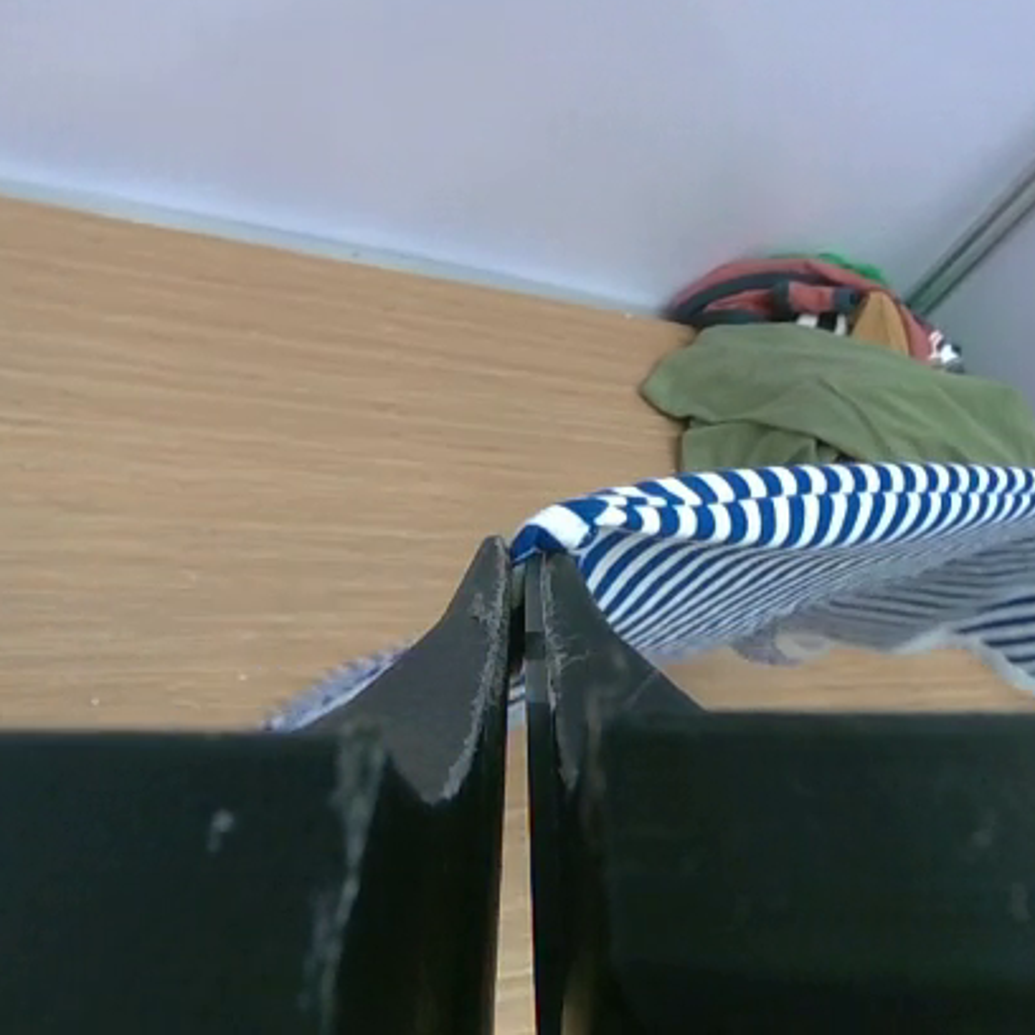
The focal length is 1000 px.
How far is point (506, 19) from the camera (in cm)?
75.3
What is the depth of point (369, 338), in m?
0.81
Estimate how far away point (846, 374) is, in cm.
84.9
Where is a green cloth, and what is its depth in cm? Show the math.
Pixel: (762, 394)
Edges: (648, 399), (1018, 393)
Size in the image = sqrt((1018 - 648)**2 + (399 - 393)**2) = 370 px
Physical size ~ 32.1 cm
Depth = focal length * physical size / size in the image = 1000 * 32.1 / 370 = 86.8 cm
